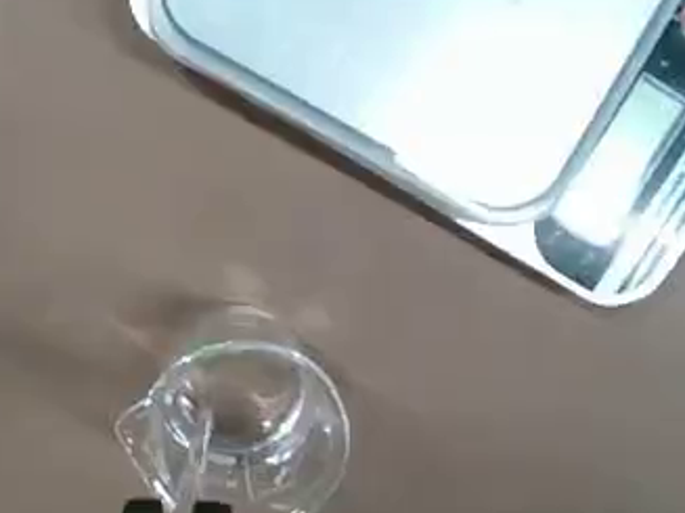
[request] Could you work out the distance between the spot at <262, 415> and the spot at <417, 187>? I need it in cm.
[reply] 9.9 cm
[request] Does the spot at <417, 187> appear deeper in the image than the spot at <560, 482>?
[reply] no
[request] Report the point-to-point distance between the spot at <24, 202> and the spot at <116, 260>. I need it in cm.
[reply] 3.8 cm
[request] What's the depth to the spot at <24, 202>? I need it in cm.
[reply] 27.2 cm
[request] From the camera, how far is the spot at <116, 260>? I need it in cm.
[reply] 27.9 cm
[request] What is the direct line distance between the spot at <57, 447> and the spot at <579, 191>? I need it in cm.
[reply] 20.1 cm
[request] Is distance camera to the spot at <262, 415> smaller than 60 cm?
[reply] yes
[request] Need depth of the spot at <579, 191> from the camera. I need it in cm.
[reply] 28.1 cm
